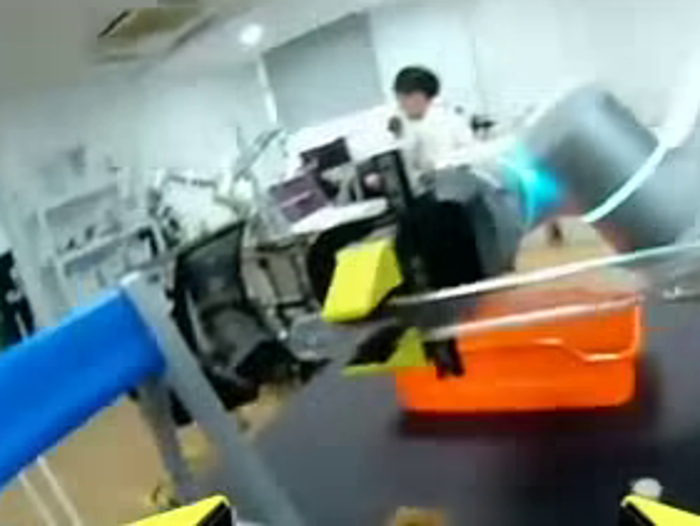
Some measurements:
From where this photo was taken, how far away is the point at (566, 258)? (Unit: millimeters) 3187 millimeters.
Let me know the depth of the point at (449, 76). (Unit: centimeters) 511.7 centimeters.
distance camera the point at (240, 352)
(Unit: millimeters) 1706 millimeters.
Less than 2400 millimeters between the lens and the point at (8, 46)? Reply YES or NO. NO.
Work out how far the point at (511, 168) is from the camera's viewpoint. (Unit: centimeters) 43.0 centimeters.
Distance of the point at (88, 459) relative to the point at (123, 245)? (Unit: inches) 101.3 inches.
